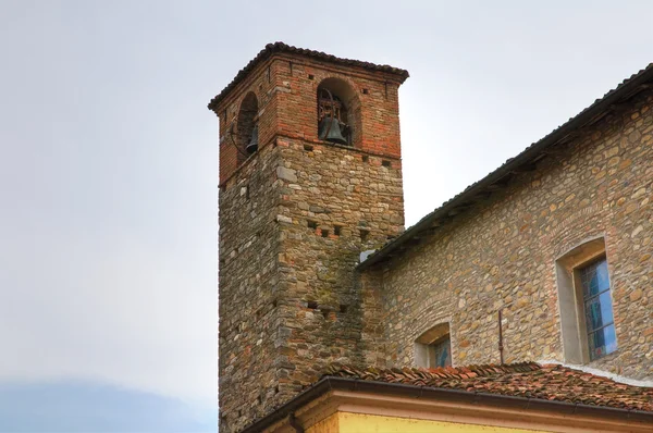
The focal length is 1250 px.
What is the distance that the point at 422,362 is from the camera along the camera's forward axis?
56.0 feet

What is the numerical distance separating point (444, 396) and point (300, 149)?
29.7 ft

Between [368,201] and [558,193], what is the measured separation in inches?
186

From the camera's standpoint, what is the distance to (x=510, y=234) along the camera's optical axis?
15562mm

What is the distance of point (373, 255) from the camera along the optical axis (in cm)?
1797

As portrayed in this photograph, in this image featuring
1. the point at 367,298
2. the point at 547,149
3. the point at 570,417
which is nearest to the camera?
the point at 570,417

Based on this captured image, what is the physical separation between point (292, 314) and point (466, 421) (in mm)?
7292

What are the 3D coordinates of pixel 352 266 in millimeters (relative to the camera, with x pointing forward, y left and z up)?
(18469, -377, -730)

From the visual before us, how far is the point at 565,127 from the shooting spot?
14.2m

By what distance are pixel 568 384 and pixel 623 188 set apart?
8.66 feet

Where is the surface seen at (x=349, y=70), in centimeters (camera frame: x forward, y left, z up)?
(2009, -38, 235)

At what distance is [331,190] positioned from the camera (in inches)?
742

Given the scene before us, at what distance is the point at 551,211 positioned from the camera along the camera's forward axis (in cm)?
1490

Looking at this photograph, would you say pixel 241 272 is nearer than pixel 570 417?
No

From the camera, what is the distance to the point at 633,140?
45.2 ft

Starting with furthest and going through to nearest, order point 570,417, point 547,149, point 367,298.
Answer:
1. point 367,298
2. point 547,149
3. point 570,417

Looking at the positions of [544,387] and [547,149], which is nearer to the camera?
[544,387]

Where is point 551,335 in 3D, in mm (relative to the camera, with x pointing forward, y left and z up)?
(14469, -2596, -1377)

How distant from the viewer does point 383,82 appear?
2038 centimetres

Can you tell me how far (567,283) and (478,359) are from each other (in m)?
1.66

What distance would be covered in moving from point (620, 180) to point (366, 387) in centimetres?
512

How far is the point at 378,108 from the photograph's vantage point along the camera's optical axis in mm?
20125

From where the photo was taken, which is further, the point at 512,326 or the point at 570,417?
the point at 512,326
